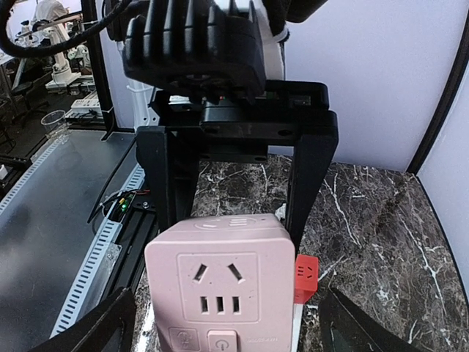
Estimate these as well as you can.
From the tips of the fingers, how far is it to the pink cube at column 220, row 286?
1.0 centimeters
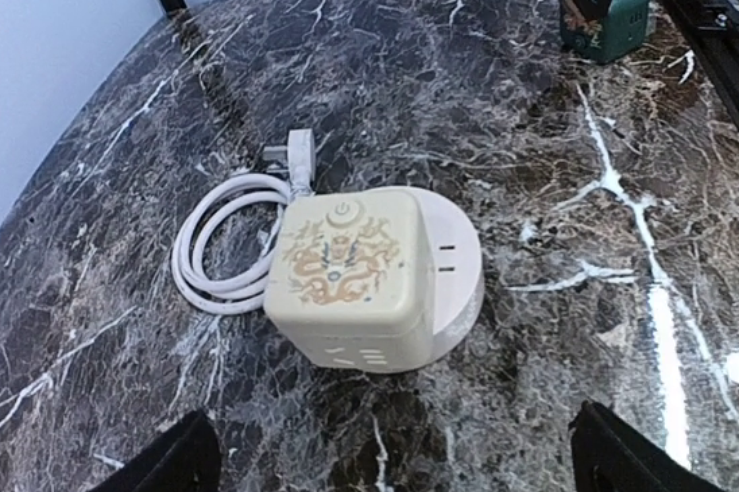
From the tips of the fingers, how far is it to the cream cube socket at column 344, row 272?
7.6 centimeters
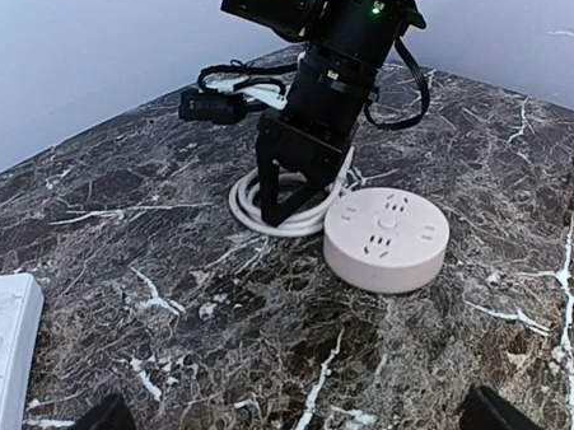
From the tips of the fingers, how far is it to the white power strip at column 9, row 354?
23.9 centimeters
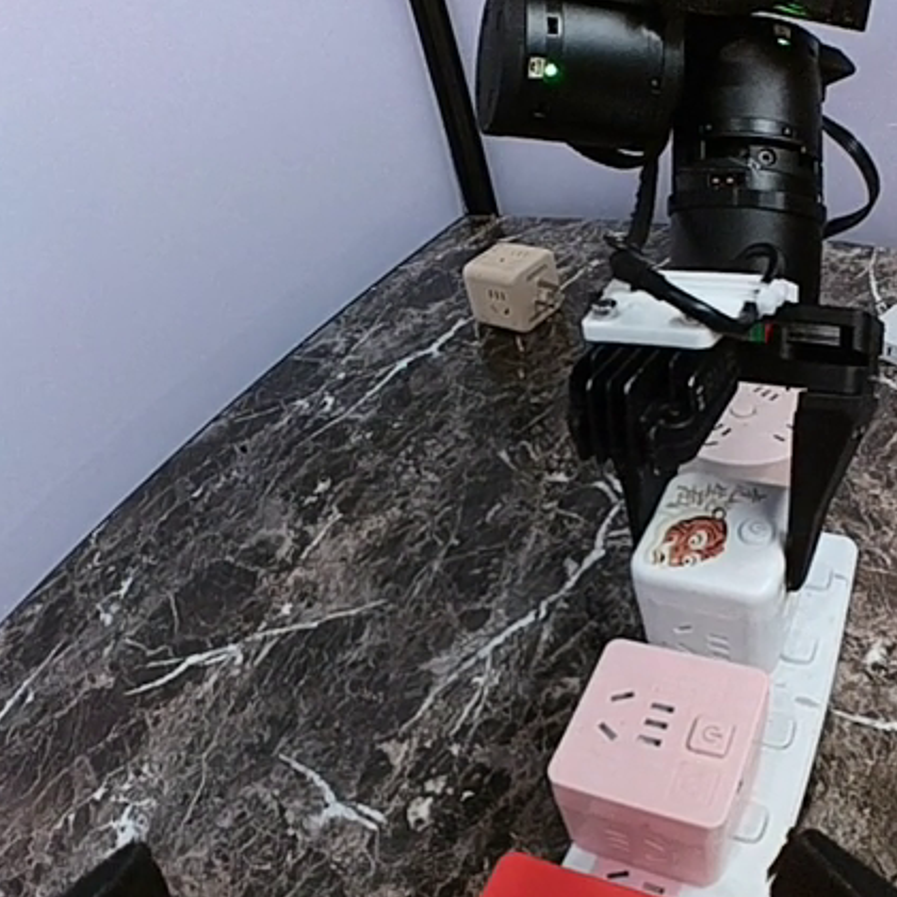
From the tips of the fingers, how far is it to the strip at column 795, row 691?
22.7 centimeters
